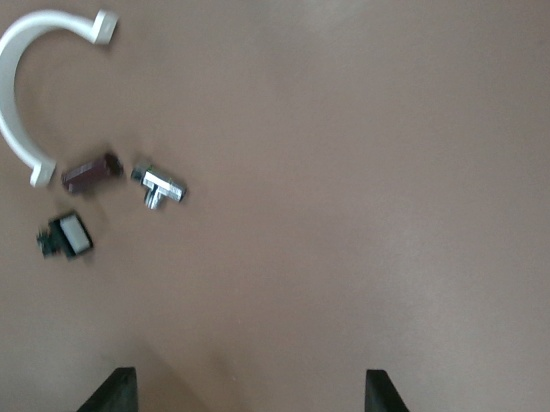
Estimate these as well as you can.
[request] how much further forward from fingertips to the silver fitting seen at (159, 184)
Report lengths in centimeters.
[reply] Around 25.8 centimeters
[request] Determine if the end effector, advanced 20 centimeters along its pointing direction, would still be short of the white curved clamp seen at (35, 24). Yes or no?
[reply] Yes
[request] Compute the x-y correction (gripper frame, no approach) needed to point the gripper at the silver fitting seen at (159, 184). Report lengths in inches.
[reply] Left: 4.5 inches, up: 4.1 inches
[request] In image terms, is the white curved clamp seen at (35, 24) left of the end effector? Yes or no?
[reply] Yes
